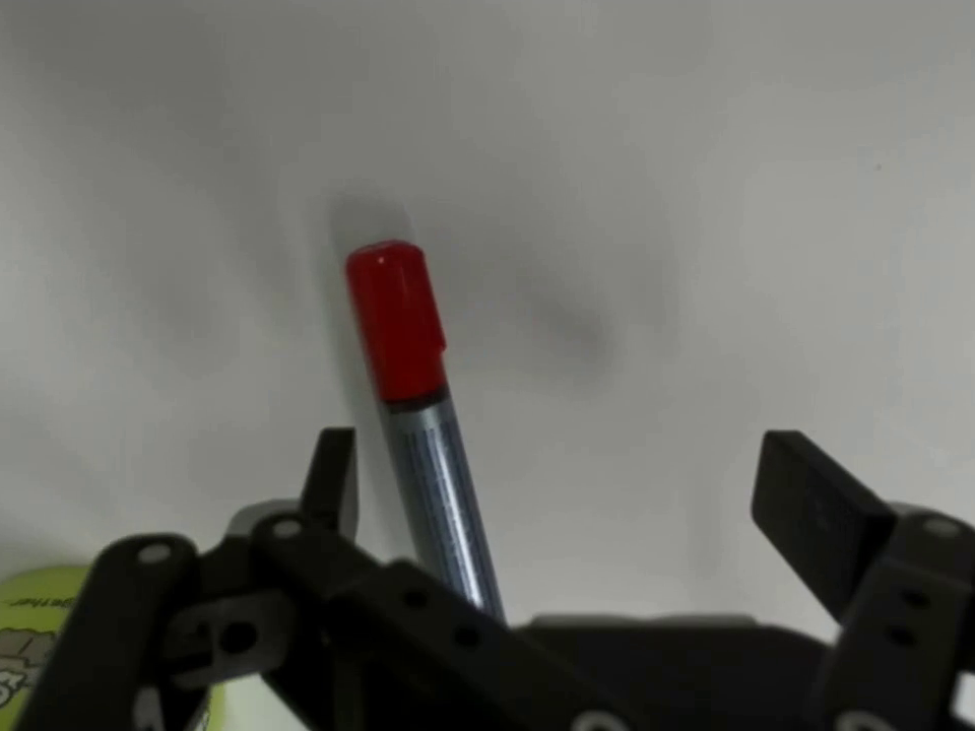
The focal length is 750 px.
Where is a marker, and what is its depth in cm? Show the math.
Position in the image: (402, 336)
Edge pixels: (389, 444), (459, 426)
Size in pixels = sqrt((459 - 389)**2 + (444 - 426)**2) = 72 px
True size ~ 1.8 cm
Distance from the camera = focal length * true size / size in pixels = 750 * 1.8 / 72 = 18.8 cm
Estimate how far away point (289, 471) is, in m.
0.20
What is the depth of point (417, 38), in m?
0.17
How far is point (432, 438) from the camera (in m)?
0.18
